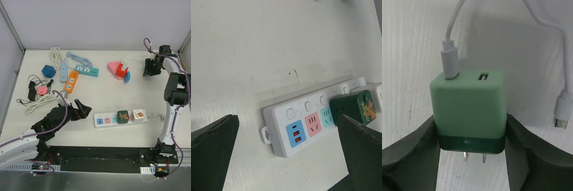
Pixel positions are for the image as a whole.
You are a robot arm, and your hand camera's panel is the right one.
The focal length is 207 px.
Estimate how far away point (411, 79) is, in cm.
16.0
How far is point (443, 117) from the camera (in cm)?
11.8
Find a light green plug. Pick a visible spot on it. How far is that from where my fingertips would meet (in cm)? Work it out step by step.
Where the fingertips would meet: at (473, 117), depth ≈ 14.9 cm
Light green plug: at (468, 98), depth ≈ 11.1 cm
Ahead = object depth - fingertip depth = 11.1 - 14.9 = -3.8 cm
Right of the fingertips ≈ -0.2 cm
Down from the fingertips ≈ -1.5 cm
Distance = sqrt(ahead^2 + right^2 + down^2) = sqrt((-3.8)^2 + (-0.2)^2 + (-1.5)^2) = 4.1 cm
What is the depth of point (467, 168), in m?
0.179
